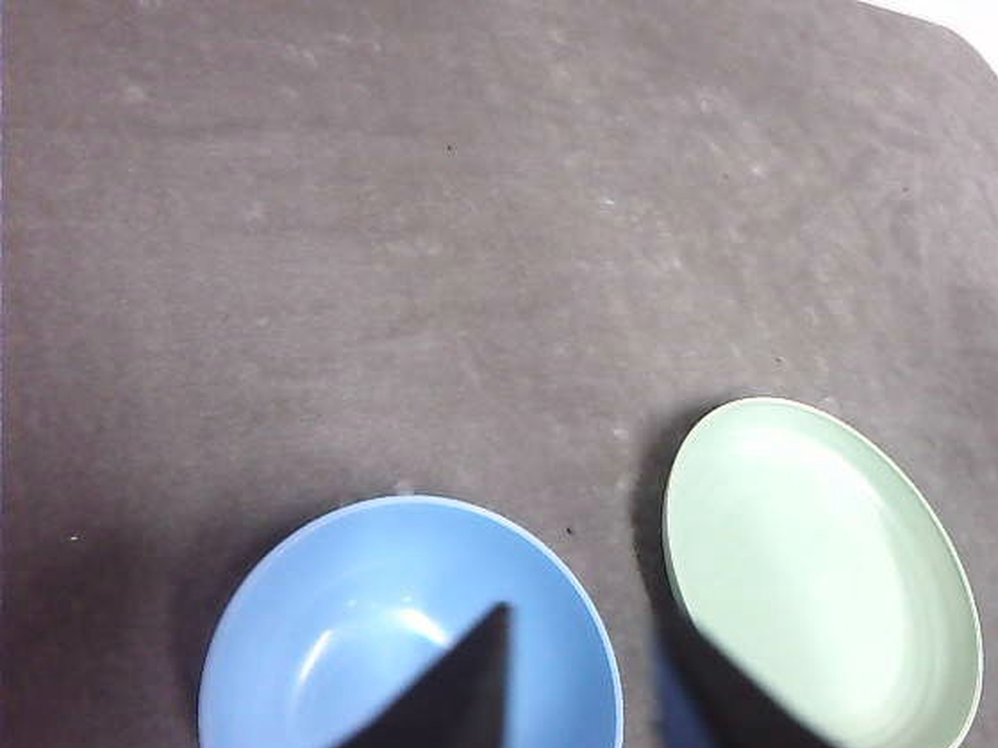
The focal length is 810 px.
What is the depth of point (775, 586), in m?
0.412
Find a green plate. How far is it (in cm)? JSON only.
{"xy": [811, 561], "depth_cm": 43.2}
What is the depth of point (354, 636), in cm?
30.4
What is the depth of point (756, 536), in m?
0.423
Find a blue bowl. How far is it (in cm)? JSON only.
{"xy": [370, 590], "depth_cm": 30.5}
